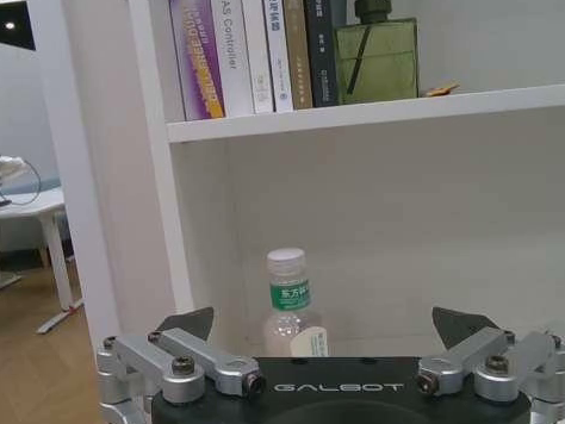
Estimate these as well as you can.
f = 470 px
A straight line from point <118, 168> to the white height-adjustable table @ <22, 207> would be 259.3 centimetres long.
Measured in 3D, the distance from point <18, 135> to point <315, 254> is 484.7 centimetres.
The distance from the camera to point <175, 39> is 48.2 centimetres.
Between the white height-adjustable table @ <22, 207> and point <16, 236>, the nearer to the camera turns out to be the white height-adjustable table @ <22, 207>.
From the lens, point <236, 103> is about 48.7 centimetres away.
